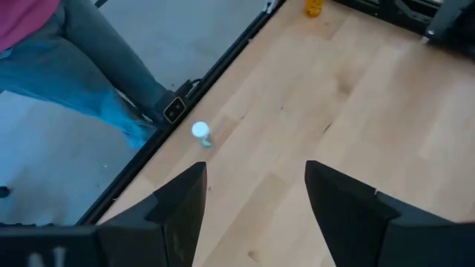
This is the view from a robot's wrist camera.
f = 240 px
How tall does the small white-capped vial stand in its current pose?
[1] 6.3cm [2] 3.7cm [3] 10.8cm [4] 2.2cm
1
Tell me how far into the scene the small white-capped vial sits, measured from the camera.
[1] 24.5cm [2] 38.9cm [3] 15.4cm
2
